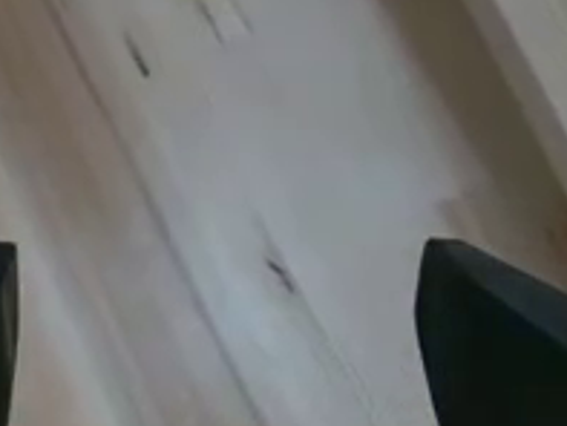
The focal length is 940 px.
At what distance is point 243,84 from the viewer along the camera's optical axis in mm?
285

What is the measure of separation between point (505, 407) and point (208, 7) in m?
0.22

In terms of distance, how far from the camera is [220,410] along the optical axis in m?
0.25

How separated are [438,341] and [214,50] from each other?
0.20 meters

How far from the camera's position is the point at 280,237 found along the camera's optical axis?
0.896 ft

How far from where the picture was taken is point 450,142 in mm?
296

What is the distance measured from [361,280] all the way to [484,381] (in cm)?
18.2

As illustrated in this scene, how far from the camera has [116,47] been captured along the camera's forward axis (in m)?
0.28

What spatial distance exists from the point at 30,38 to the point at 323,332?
122 millimetres

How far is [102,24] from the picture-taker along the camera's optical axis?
0.917 ft

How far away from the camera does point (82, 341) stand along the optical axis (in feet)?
0.82

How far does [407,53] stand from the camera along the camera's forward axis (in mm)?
302

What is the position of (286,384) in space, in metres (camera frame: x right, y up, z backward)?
(0.000, -0.046, -0.261)

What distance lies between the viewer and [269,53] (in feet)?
0.95

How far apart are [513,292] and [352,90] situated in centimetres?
20.4

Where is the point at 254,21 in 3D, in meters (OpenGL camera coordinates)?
(-0.010, 0.060, -0.292)

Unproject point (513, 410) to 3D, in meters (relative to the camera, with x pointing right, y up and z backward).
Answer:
(0.020, -0.017, -0.088)

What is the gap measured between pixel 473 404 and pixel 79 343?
172 millimetres
